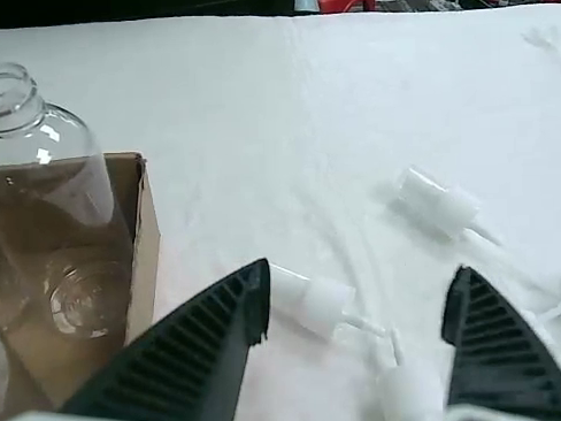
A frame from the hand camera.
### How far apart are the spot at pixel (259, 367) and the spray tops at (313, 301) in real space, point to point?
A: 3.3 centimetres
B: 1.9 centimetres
A

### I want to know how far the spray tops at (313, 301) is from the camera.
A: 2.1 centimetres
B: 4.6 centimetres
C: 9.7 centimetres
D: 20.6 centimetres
D

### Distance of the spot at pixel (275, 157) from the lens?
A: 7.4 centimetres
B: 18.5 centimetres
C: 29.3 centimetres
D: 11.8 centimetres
C

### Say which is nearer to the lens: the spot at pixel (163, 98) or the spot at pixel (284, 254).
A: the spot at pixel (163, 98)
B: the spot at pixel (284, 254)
B

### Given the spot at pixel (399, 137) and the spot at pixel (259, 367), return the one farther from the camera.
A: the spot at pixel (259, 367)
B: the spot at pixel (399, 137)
B

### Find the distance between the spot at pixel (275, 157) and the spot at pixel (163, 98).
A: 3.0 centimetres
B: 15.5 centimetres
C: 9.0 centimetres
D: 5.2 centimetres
C

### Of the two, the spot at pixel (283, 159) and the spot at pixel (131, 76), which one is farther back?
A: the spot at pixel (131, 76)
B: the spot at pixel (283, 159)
A

